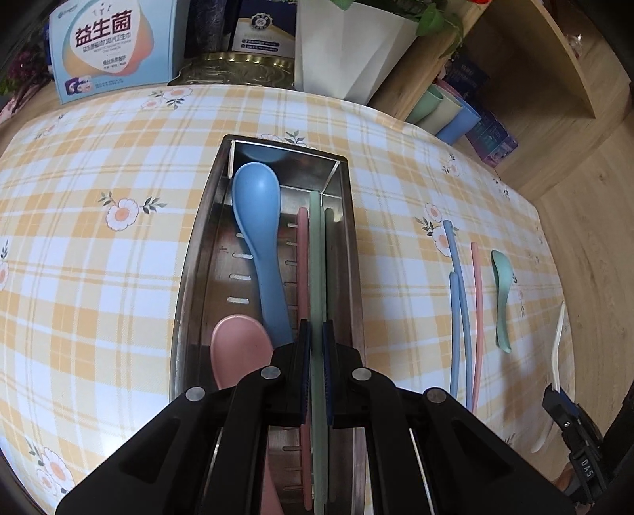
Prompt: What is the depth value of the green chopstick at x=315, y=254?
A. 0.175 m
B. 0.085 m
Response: A

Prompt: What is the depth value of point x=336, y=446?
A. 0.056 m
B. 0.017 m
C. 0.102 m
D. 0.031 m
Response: C

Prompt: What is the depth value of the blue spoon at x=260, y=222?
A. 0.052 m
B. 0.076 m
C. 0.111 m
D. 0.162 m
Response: D

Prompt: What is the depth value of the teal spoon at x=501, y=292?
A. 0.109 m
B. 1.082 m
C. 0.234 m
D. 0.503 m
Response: C

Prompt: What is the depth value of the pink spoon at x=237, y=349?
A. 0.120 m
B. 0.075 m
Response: A

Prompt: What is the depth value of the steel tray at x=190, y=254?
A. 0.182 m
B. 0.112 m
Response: B

